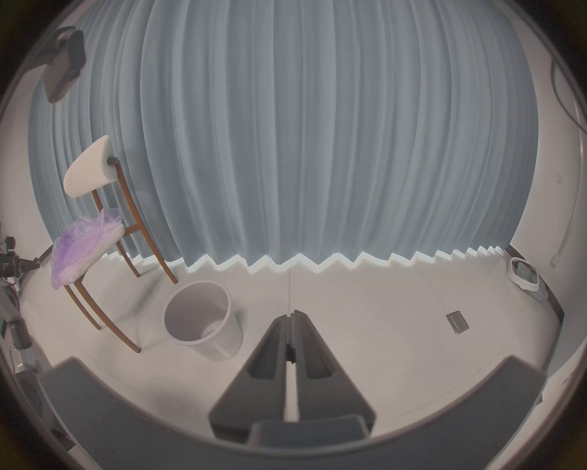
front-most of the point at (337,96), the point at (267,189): The point at (337,96)
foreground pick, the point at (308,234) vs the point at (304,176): The point at (304,176)
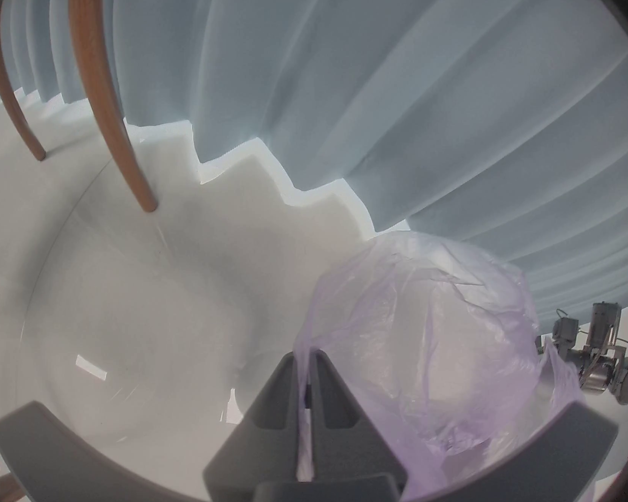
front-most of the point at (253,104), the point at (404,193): The point at (253,104)
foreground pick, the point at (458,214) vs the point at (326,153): The point at (326,153)
